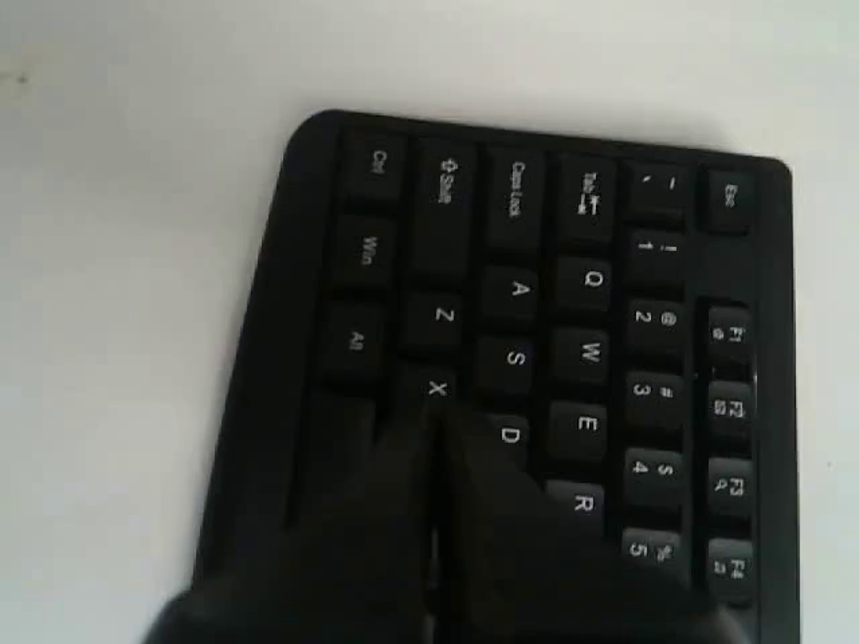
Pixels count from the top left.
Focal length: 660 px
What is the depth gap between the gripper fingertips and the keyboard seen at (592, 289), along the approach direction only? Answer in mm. 58 millimeters.
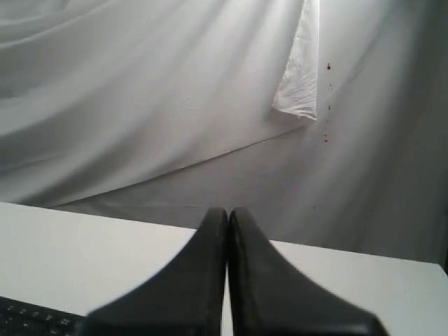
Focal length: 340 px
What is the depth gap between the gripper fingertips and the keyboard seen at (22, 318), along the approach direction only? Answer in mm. 223 millimeters.
